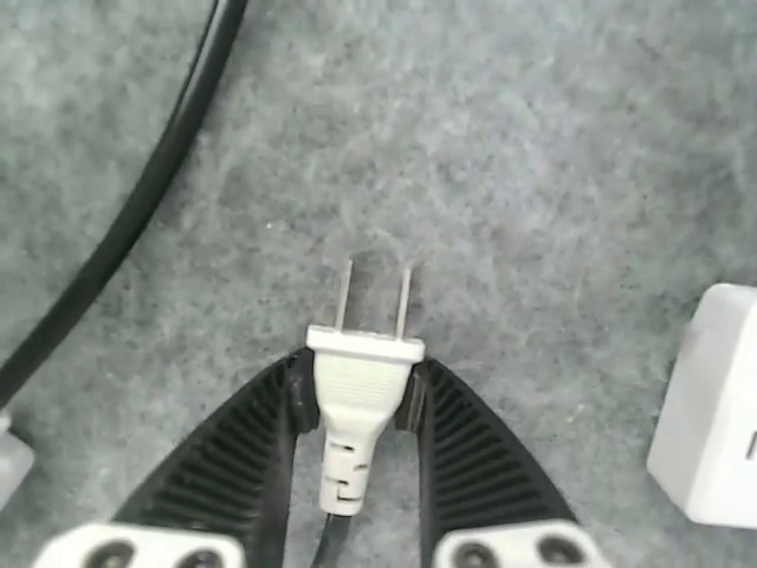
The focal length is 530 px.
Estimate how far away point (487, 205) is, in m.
0.105
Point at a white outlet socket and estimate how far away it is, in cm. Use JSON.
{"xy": [713, 408], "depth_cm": 10.6}
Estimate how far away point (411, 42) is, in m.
0.095
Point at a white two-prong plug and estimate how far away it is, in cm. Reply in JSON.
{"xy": [358, 395], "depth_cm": 11.1}
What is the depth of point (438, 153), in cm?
10.1
